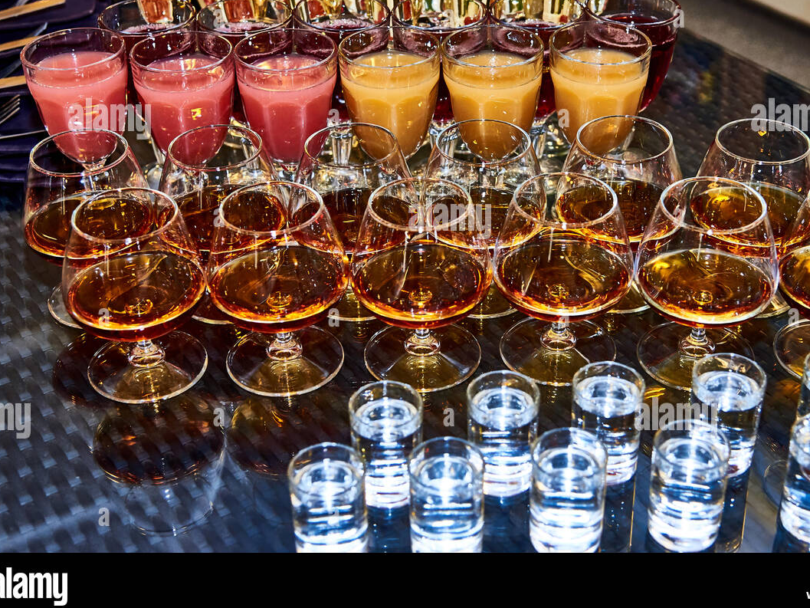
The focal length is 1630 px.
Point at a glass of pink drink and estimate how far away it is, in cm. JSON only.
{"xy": [286, 89], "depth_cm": 115.5}
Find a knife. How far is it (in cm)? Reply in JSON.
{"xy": [17, 12], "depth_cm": 141.6}
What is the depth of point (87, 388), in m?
1.03
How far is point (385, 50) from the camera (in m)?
1.20
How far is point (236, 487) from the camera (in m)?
0.96
